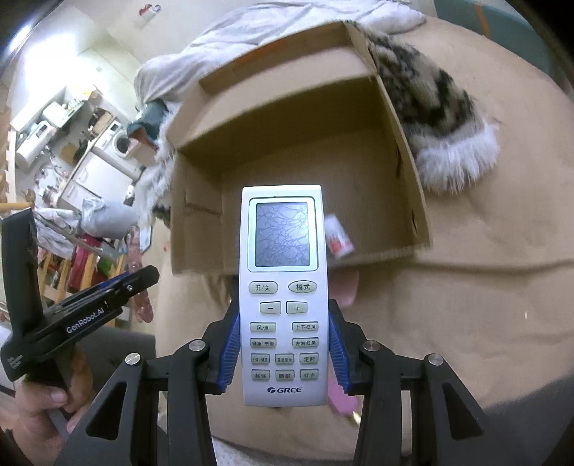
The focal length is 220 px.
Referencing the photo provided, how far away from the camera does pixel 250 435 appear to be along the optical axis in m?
0.211

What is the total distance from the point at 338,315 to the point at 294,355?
0.029m

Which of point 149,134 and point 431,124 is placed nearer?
point 431,124

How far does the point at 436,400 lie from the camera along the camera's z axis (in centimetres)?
4.4

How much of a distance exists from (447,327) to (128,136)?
2.552 feet

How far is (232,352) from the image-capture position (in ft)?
0.282

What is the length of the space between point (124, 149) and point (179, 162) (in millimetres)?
2979

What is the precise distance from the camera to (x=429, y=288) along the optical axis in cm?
19.8

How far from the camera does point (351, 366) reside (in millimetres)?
68

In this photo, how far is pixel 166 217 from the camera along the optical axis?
0.400 m

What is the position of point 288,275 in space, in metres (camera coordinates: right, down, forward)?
(0.001, 0.013, 0.107)

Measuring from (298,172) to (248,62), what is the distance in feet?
0.774

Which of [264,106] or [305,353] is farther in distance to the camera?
[264,106]

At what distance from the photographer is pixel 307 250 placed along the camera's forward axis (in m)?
0.110

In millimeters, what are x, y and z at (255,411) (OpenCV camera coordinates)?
(-38, 208, 224)

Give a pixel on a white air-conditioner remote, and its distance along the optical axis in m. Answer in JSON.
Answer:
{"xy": [283, 298], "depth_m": 0.105}

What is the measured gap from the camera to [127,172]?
2.178 metres

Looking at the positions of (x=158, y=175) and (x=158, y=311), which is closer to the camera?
(x=158, y=311)
